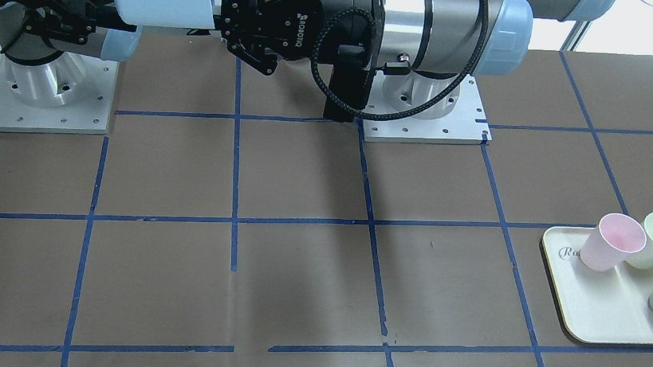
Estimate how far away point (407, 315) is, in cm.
89.8
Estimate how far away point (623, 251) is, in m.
0.91
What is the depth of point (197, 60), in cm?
116.3
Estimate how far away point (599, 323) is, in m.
0.90
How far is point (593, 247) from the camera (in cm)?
91.4
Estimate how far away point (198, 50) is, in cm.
116.9
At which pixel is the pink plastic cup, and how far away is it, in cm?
(615, 236), 93.6 cm
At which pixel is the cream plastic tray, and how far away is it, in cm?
(613, 306), 91.4 cm
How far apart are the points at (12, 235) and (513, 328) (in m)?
0.84
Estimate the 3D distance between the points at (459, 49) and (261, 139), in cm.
57.1
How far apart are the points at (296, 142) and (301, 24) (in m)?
0.52
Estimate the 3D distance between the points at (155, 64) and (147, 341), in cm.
61.8
